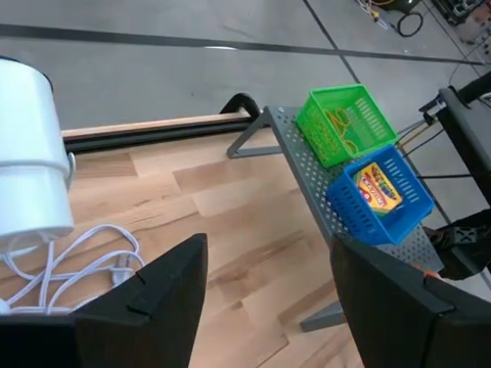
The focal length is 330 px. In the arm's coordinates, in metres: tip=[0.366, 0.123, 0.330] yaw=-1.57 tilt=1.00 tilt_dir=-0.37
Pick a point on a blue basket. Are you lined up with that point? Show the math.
Blue basket: pixel (374, 229)
Where the gripper would land, going straight down: (98, 346)
Error right in the picture ≈ 0.270 m
Error up in the picture ≈ 0.133 m
Picture right, in the arm's axes = (cos(yaw), sin(yaw)) = (cos(-1.57), sin(-1.57)) = (0.001, -1.000)
Picture up, in the arm's axes = (-sin(yaw), cos(yaw)) = (1.000, 0.001)
Move = error right × picture right + error up × picture up = 0.270 × (0.001, -1.000) + 0.133 × (1.000, 0.001) = (0.133, -0.270) m
Goal = tip + move = (0.366, 0.123) + (0.133, -0.270) = (0.499, -0.147) m
Distance to move = √(0.133² + (-0.270)²) = 0.301 m
Lined up (within 0.02 m)? 0.301 ≥ 0.02, so no
